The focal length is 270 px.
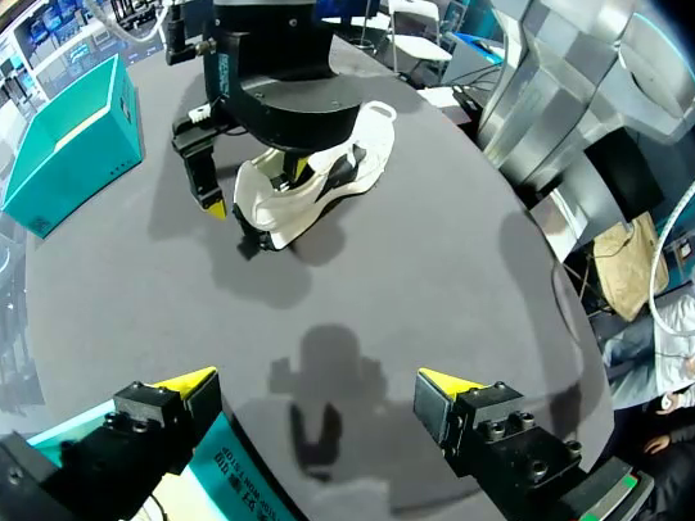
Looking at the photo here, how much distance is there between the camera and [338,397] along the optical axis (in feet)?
0.961

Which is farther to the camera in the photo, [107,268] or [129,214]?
[129,214]

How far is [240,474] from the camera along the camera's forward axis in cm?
19.2

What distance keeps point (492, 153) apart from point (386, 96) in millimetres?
431

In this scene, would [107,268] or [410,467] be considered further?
[107,268]

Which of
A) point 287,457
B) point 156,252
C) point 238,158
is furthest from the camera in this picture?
point 238,158

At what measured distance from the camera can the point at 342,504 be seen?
9.34 inches

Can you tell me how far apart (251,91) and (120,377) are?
0.383 metres

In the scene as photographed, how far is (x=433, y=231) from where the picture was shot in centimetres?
39.5

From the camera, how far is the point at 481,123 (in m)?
0.775

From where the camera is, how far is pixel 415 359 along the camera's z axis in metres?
0.322

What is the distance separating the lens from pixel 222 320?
306mm

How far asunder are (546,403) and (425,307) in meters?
0.292

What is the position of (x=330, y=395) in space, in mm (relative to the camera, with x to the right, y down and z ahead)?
(-18, 159, 292)

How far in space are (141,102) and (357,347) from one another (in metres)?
0.735

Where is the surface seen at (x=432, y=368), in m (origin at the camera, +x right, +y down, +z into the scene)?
(0.111, 0.138, 0.320)

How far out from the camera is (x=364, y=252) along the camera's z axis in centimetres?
36.6

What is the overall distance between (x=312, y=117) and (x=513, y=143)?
771mm

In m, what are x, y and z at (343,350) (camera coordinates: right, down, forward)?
(-0.004, 0.109, 0.315)

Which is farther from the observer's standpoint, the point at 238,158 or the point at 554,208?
the point at 554,208

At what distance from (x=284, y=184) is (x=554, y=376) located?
513 mm

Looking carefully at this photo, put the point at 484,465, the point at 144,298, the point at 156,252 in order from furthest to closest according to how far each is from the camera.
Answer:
the point at 156,252 > the point at 144,298 > the point at 484,465

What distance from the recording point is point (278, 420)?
27.2 centimetres
